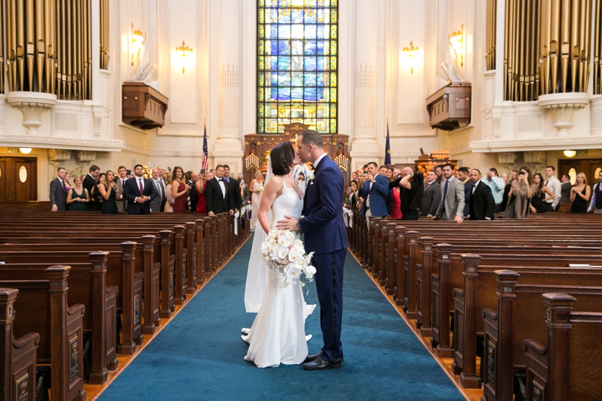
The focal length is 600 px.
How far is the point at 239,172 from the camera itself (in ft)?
64.6

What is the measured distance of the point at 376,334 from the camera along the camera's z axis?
563 centimetres

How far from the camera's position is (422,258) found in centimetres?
607

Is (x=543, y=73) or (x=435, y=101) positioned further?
(x=435, y=101)

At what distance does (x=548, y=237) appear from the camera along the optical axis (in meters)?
6.41

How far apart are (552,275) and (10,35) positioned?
13.7 m

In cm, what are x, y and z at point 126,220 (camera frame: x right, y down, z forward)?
(-236, 27, 809)

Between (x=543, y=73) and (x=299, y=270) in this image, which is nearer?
(x=299, y=270)

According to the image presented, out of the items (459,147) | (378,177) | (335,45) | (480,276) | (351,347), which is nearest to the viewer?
(480,276)

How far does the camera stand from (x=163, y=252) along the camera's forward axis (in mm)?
6282

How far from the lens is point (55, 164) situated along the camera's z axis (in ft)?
50.8

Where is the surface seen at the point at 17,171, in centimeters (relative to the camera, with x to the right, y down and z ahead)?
(-722, -74, 1520)

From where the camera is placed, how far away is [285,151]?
4.76m

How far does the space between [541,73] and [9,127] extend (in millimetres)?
12707

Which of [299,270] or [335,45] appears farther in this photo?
[335,45]

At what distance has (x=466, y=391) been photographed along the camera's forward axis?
13.6ft

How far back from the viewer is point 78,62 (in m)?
15.0

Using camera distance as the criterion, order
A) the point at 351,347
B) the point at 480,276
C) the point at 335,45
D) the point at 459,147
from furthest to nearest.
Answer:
1. the point at 335,45
2. the point at 459,147
3. the point at 351,347
4. the point at 480,276

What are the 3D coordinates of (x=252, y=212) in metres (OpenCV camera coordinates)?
(-1.07, 0.27, 13.42)

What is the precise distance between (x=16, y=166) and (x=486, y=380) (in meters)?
14.2

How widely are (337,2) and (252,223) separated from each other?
16119 millimetres

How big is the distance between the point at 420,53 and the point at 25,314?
720 inches

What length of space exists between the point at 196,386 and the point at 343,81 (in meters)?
17.6
